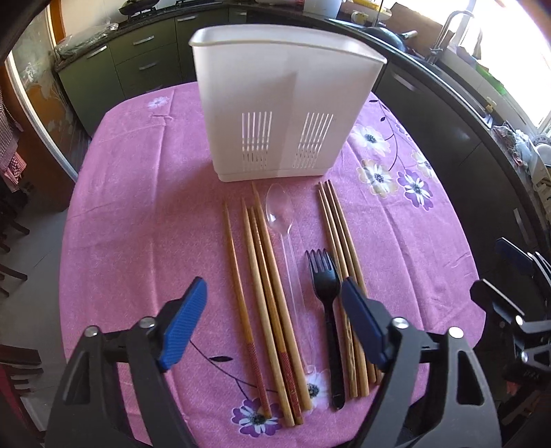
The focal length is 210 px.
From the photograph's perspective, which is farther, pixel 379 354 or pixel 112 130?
pixel 112 130

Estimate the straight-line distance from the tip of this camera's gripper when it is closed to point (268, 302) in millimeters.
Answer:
60

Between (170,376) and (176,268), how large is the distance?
107mm

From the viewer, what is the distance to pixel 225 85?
11.9cm

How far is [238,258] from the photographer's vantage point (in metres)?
0.198

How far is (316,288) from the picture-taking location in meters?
0.184

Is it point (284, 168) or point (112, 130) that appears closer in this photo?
point (284, 168)

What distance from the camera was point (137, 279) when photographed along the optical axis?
17.6 cm

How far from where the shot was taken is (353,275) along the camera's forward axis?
0.647 feet

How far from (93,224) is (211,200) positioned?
0.161 meters

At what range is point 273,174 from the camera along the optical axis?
9.12 inches

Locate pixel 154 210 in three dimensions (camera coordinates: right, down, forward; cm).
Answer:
(-13.2, -1.8, 21.0)

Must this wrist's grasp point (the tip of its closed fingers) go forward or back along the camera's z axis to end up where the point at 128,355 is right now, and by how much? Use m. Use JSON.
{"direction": "back", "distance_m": 0.081}

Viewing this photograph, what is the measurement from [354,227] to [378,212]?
0.147ft

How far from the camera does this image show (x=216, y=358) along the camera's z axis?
0.513 feet

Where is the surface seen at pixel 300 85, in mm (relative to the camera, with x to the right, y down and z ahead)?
(19, -102, 128)

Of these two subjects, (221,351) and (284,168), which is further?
(284,168)

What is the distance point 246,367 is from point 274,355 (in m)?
0.028

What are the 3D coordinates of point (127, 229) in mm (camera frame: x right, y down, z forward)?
(-162, 4, 196)

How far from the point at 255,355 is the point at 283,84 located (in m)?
0.217

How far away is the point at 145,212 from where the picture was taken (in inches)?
8.16

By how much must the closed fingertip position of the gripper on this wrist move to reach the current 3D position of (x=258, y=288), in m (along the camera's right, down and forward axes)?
(-0.013, 0.021, 0.053)

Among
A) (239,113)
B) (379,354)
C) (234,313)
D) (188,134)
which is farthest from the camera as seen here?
(188,134)

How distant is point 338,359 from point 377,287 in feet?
0.279

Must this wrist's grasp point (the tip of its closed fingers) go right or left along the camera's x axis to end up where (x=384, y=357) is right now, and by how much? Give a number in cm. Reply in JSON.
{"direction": "right", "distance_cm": 4.0}

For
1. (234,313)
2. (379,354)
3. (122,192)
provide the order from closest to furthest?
(379,354) < (234,313) < (122,192)

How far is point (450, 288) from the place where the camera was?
202 millimetres
